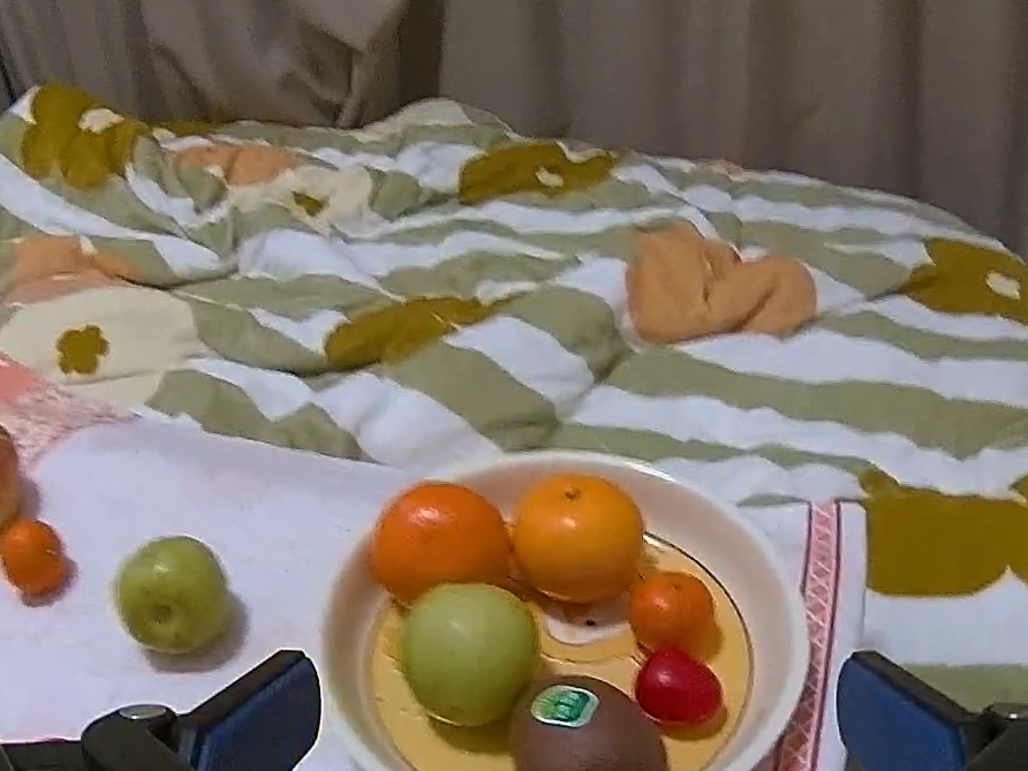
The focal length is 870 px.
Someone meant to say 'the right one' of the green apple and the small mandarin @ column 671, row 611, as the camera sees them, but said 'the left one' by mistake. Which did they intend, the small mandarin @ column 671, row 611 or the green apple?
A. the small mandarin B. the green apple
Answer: A.
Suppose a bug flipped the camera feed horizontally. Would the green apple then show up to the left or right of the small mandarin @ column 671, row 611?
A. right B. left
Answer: A.
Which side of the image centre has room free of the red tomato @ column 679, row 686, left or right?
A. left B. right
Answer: A.
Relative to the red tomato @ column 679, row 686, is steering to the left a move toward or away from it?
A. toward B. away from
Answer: B.
